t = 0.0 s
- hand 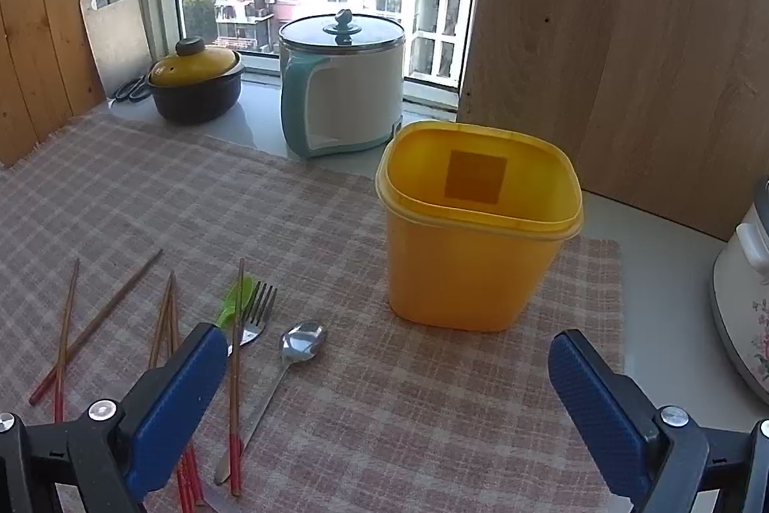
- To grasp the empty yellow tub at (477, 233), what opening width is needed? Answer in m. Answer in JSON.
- {"result_m": 0.120}
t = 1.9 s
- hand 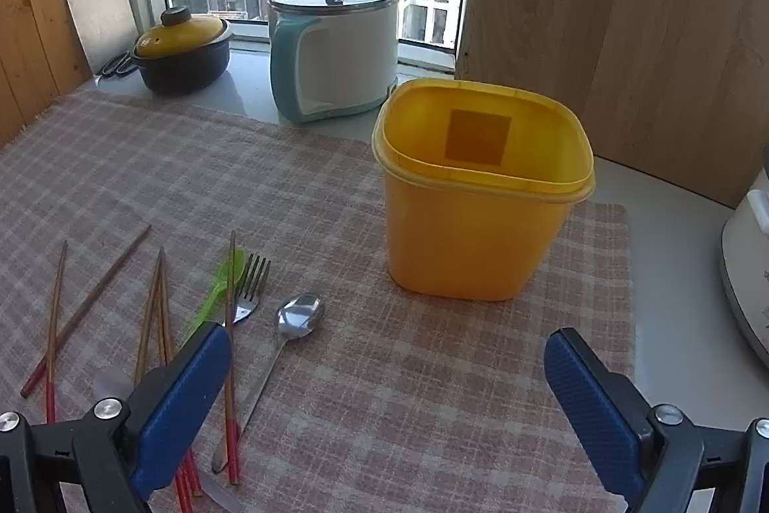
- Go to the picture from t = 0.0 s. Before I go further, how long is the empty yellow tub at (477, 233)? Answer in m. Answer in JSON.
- {"result_m": 0.171}
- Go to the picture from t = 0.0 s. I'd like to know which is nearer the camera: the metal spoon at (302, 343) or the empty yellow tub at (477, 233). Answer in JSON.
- {"result": "empty yellow tub"}
